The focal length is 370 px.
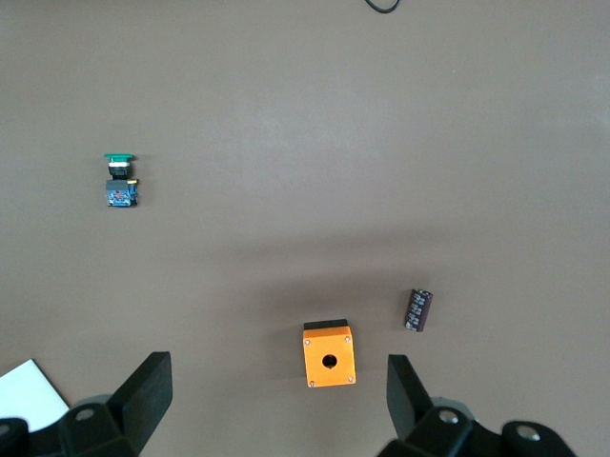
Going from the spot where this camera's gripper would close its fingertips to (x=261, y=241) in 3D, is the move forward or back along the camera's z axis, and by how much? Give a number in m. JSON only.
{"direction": "forward", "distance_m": 0.417}

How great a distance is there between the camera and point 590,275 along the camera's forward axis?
0.59 m

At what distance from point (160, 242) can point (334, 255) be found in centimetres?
27.5

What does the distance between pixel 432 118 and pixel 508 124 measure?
11.8 centimetres

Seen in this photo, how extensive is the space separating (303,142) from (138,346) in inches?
16.77

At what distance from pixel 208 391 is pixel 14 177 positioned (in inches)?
18.02

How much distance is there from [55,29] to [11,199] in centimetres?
26.5

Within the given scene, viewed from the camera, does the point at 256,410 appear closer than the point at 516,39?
No

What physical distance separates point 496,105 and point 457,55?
0.309 feet

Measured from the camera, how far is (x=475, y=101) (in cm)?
55.4

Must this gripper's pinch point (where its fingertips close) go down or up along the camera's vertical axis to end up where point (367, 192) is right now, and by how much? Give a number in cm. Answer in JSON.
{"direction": "up", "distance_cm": 11.7}

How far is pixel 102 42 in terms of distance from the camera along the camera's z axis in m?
0.54

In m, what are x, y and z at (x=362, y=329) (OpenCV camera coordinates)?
(0.090, 0.163, 0.602)

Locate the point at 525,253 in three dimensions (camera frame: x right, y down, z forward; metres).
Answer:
(0.349, 0.038, 0.586)

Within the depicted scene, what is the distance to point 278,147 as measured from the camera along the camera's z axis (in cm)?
56.2

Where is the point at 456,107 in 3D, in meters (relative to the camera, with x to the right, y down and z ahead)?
(0.225, -0.186, 0.555)

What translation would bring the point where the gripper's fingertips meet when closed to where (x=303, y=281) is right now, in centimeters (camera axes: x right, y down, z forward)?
(0.5, 2.2, 42.7)

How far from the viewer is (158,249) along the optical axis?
1.910ft

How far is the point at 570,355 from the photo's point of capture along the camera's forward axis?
1.997 feet

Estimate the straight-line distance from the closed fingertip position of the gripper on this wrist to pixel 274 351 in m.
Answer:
0.47

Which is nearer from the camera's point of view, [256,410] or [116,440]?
[116,440]

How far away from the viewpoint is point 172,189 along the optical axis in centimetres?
56.9

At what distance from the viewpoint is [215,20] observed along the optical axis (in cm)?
53.8

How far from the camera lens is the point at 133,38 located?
1.772 ft
